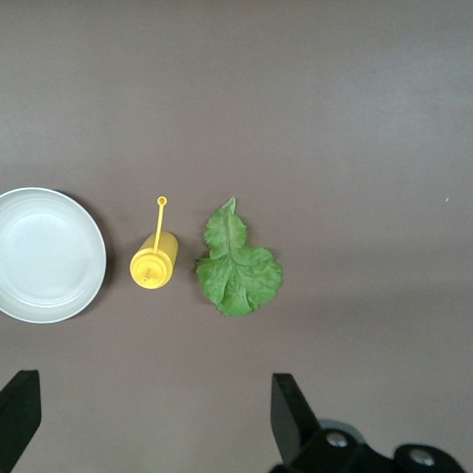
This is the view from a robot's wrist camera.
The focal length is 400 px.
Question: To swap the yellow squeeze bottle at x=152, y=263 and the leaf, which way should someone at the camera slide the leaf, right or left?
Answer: left

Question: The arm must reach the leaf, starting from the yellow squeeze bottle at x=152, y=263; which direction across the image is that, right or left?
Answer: right

